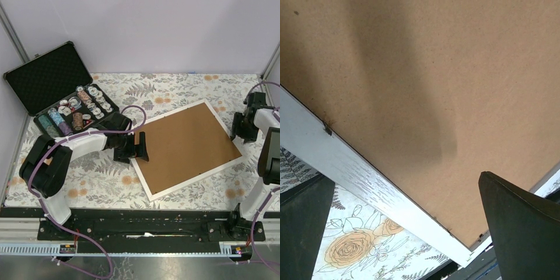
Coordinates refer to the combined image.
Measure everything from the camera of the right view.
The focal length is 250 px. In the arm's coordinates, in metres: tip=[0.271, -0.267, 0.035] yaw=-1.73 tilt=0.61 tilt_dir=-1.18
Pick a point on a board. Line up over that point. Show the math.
Board: at (489, 87)
Where the gripper would land: (397, 163)
Error right in the image: about 0.066 m
Error up in the image: about 0.040 m
Image right, in the arm's axes = (cos(yaw), sin(yaw)) = (cos(-1.73), sin(-1.73)) = (-0.159, -0.987)
Image up, in the arm's axes = (-sin(yaw), cos(yaw)) = (0.987, -0.159)
Move = error right * image right + error up * image up = 0.066 * (-0.159, -0.987) + 0.040 * (0.987, -0.159) = (0.029, -0.072) m
Target = tip + move = (0.271, -0.267) + (0.029, -0.072) = (0.300, -0.339) m
Distance to move = sqrt(0.029^2 + (-0.072)^2) = 0.078 m
Already lined up (within 0.02 m)? 0.078 >= 0.02, so no
